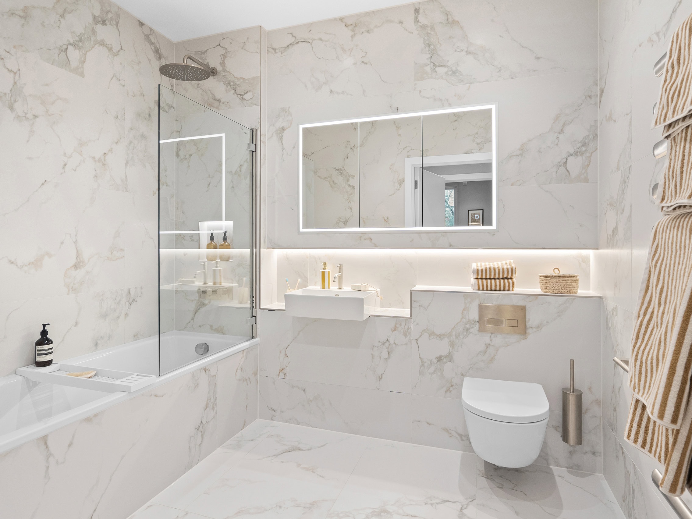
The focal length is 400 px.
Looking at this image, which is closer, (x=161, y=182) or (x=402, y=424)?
(x=161, y=182)

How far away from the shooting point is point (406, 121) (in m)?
2.54

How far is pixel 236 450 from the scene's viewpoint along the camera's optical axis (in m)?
2.30

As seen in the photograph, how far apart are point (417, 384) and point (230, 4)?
8.66 feet

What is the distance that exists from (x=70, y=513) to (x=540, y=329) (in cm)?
230

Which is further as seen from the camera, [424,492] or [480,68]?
[480,68]

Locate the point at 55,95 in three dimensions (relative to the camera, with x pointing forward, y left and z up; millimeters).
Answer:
(2052, 1551, 875)

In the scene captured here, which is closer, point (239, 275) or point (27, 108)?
point (27, 108)

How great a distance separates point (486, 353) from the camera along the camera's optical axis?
2282 mm

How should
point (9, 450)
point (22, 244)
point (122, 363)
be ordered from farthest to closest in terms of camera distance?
point (122, 363) > point (22, 244) > point (9, 450)

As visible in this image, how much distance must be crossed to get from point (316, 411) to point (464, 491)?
1025mm

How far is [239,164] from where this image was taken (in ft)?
8.33

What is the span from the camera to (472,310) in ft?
7.53

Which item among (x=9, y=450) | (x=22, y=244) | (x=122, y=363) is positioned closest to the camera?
(x=9, y=450)

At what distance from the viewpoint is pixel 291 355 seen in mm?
2664

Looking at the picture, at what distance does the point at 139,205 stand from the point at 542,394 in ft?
8.68

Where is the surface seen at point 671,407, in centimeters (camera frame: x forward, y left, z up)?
(75, -59, -27)

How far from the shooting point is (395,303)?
2.69 meters

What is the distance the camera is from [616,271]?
6.24 ft

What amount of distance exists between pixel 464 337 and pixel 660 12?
64.5 inches

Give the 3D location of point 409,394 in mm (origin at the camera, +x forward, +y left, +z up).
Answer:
(2418, -380, -820)

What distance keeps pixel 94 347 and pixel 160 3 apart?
2159 mm

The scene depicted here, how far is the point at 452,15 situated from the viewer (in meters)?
2.43
